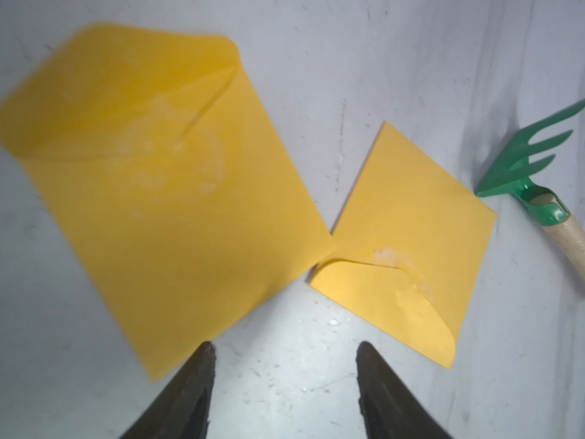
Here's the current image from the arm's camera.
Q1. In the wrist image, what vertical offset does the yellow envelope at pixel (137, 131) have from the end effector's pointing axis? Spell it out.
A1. Seven centimetres up

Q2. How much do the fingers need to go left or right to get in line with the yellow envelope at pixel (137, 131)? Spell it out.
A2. Seven centimetres to the left

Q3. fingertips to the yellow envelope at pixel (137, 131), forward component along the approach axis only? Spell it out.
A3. Six centimetres

